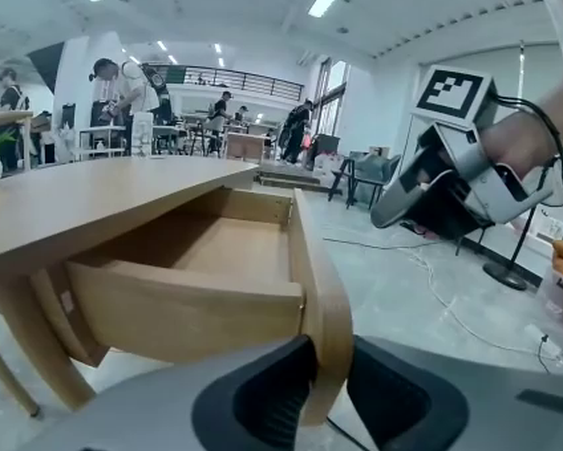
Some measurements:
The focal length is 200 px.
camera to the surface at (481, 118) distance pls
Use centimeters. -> About 11 cm.
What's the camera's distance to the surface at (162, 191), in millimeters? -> About 196 mm.
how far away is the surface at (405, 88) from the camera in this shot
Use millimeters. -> About 2509 mm.
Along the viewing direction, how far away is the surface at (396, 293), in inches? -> About 31 in.
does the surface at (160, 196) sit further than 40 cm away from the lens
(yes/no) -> No.
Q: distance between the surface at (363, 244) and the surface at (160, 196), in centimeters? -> About 136 cm.
